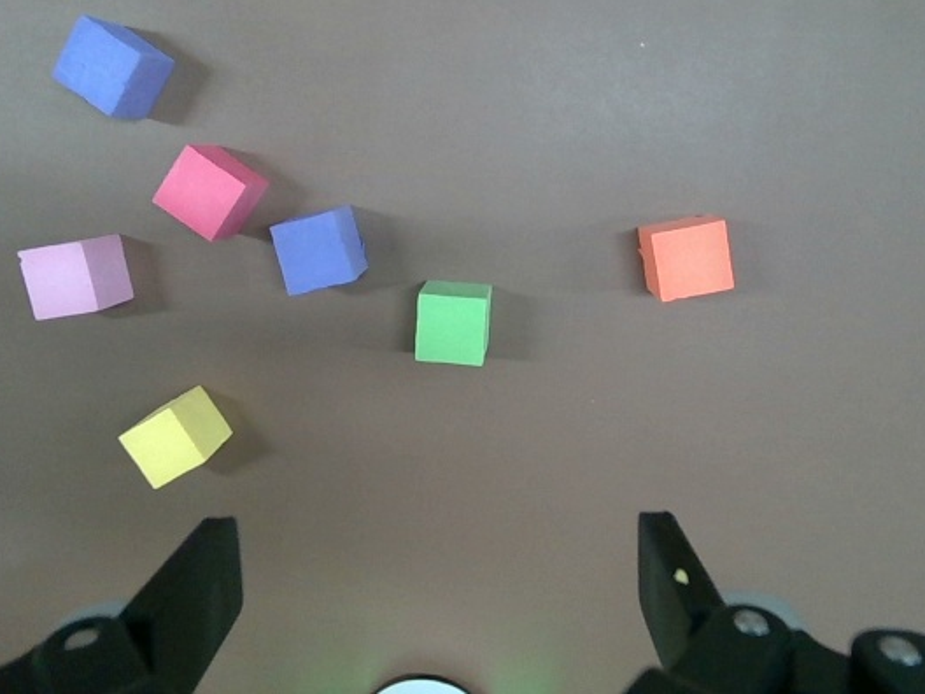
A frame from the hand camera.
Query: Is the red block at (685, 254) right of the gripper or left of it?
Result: Right
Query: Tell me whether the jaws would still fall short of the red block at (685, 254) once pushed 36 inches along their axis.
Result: No
